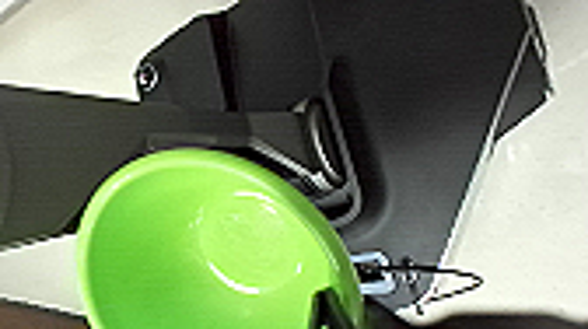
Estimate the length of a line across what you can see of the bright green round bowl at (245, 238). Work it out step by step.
Physical size ~ 12.2 cm
Edge pixels: (78, 238), (341, 238)
Size in pixels = 341 - 78 = 263 px
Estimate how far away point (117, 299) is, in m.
0.153
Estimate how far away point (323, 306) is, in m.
0.128
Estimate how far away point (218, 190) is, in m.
0.161
